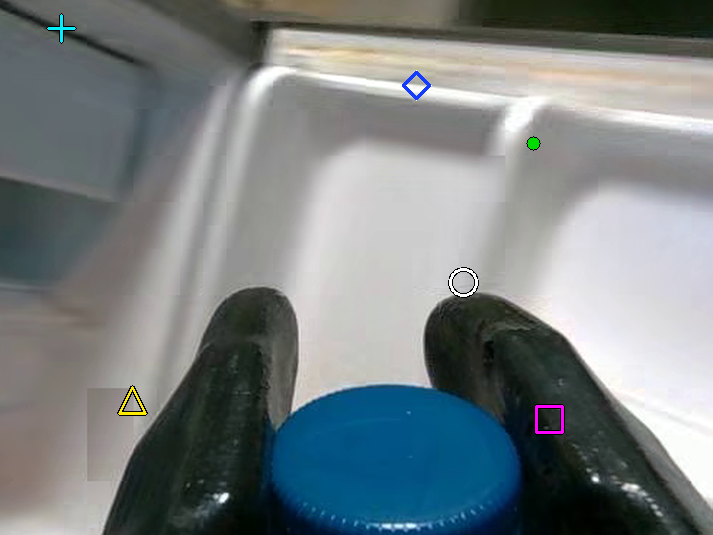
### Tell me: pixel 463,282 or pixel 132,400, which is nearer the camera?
pixel 463,282

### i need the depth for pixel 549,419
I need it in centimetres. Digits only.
6.4

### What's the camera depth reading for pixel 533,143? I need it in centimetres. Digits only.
25.8

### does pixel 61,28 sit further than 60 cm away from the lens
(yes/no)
no

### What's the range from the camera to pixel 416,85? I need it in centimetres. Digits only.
29.3

